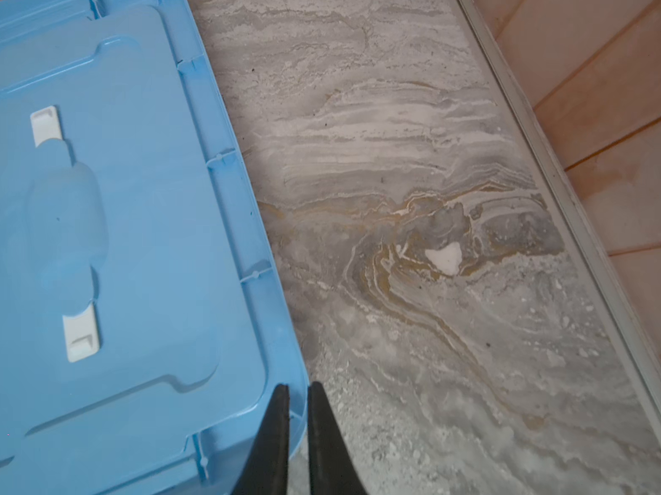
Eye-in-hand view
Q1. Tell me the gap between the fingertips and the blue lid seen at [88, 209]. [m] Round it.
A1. 0.18 m

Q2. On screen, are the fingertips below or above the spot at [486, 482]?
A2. above

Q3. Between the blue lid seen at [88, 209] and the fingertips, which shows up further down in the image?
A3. the fingertips

